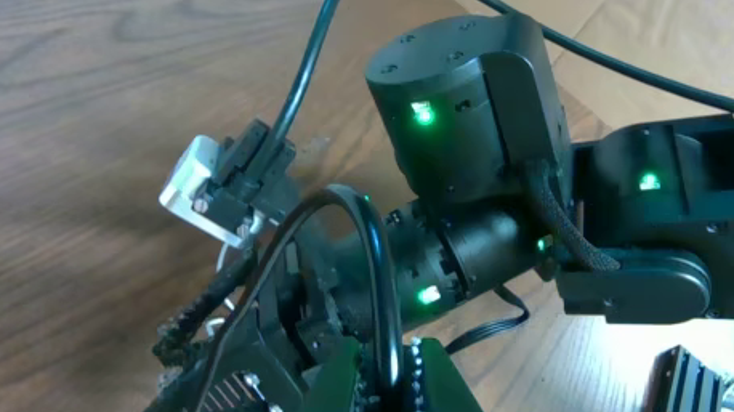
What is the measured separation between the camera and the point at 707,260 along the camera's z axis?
0.618 ft

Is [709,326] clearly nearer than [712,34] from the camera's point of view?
Yes

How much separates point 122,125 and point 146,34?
134mm

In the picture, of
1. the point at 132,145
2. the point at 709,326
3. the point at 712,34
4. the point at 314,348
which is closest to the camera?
the point at 314,348

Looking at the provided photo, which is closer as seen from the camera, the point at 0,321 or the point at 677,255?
the point at 677,255

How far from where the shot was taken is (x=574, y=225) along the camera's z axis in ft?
0.720

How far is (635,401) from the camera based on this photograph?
51.1 cm

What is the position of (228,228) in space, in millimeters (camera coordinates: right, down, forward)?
(-55, 9, 212)

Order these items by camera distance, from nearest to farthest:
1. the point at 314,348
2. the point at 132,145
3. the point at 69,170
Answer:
the point at 314,348
the point at 69,170
the point at 132,145

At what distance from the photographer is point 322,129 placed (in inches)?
22.39

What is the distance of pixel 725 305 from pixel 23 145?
478 millimetres

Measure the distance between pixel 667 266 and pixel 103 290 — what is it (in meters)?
0.358

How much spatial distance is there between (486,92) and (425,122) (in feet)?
0.081

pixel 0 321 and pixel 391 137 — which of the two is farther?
pixel 0 321

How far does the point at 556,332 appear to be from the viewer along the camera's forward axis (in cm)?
52.5

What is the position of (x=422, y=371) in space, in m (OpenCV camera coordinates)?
(0.009, 0.025, 0.081)

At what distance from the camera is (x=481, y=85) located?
0.607ft

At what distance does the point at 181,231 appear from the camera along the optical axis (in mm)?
432

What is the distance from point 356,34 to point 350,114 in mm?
170

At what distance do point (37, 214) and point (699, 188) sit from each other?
16.64 inches

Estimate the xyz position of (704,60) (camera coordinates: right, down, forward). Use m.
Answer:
(0.485, -0.209, 0.712)

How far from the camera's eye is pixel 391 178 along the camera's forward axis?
56.4cm

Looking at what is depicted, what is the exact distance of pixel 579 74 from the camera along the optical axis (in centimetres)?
82.6
